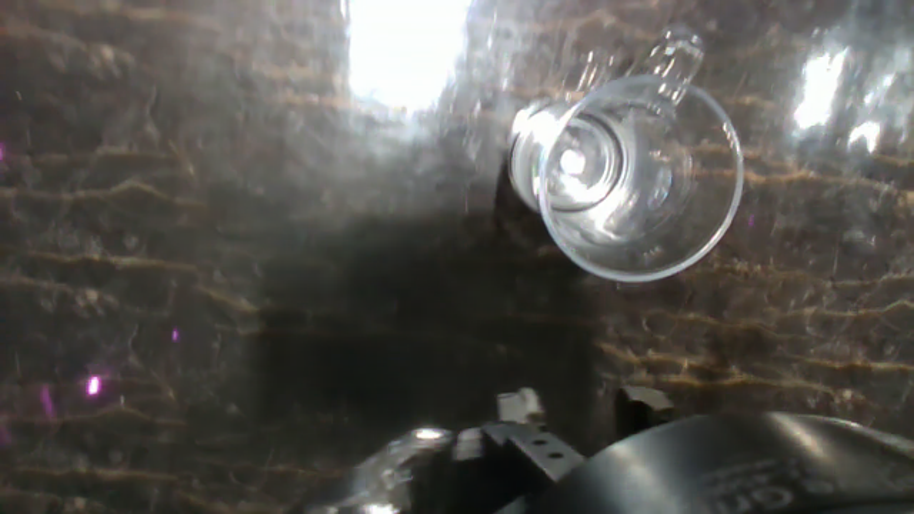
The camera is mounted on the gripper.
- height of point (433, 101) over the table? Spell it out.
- zero centimetres
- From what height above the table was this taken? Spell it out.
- forty centimetres
